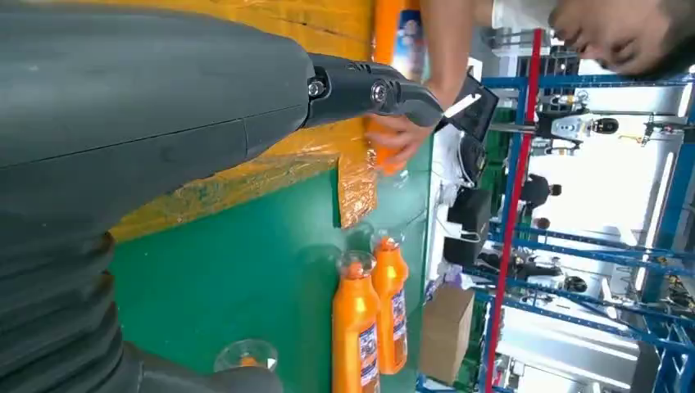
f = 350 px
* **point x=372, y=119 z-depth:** 0.576 m
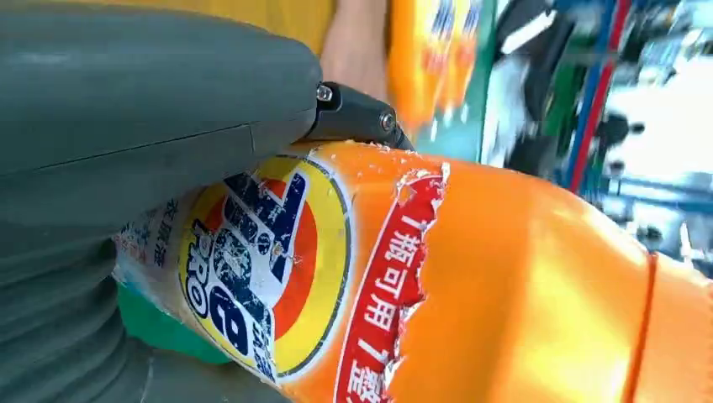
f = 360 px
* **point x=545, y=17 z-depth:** 0.816 m
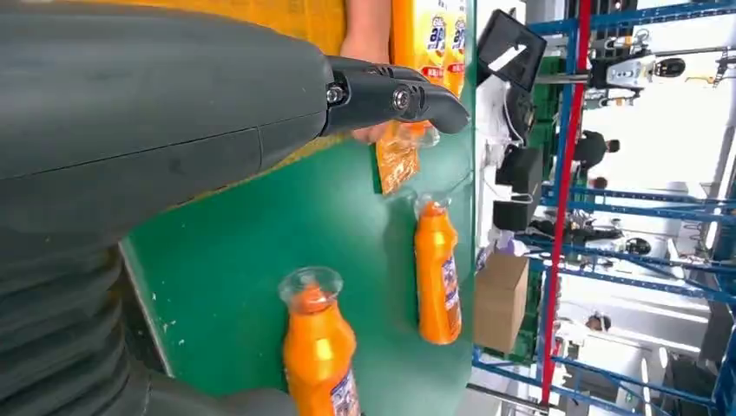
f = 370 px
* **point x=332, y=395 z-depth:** 0.388 m
